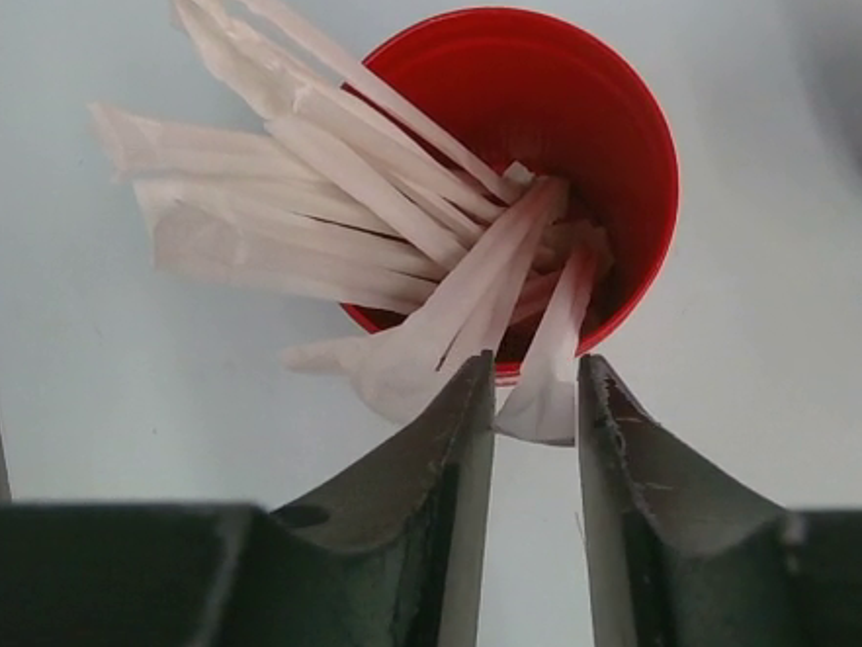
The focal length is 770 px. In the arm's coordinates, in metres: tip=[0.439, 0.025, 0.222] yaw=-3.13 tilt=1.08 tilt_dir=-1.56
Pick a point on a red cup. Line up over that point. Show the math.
Red cup: at (532, 92)
Where the gripper would land: (533, 383)
Gap right in the picture ≈ 0.000 m
Gap up in the picture ≈ 0.110 m
Picture right, in the arm's axes = (cos(yaw), sin(yaw)) = (cos(-3.13), sin(-3.13)) = (-1.000, -0.012)
Picture up, in the arm's axes = (-sin(yaw), cos(yaw)) = (0.012, -1.000)
Move = gap right × picture right + gap up × picture up = 0.000 × (-1.000, -0.012) + 0.110 × (0.012, -1.000) = (0.001, -0.110) m
Goal = tip + move = (0.439, 0.025) + (0.001, -0.110) = (0.440, -0.085) m
Length of the move = √(0.001² + (-0.110)²) = 0.110 m
Already lined up (within 0.02 m)? 0.110 ≥ 0.02, so no
